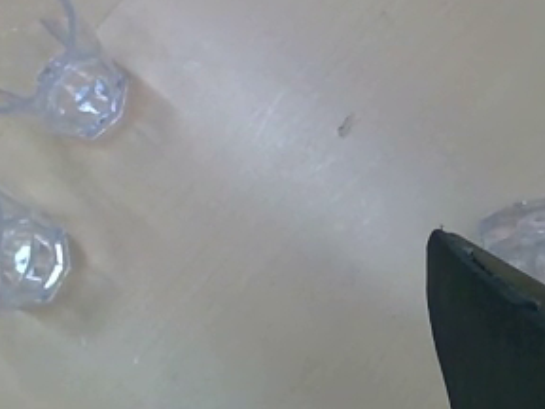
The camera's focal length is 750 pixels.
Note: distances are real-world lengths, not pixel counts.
(1) How far apart, point to point, are the spot at pixel (430,23) and the spot at pixel (521,324)?
Solution: approx. 25.9cm
(2) What's the depth of the spot at pixel (55,31) in this frame?
Solution: approx. 38.5cm
(3) distance the spot at pixel (417,169) and the spot at pixel (8,213)
Solution: approx. 20.1cm
(4) Checking: how far is the spot at pixel (197,336) from my camera right now?
Solution: approx. 33.6cm
(5) how far is it the spot at pixel (398,391) to the spot at pixel (55,31)
Solution: approx. 24.6cm
